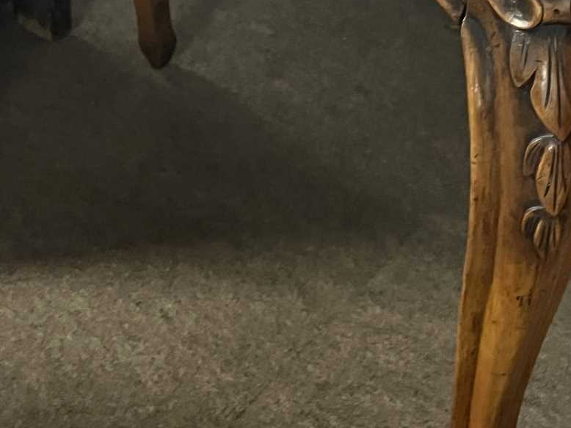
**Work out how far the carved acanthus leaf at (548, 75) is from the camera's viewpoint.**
43.1 in

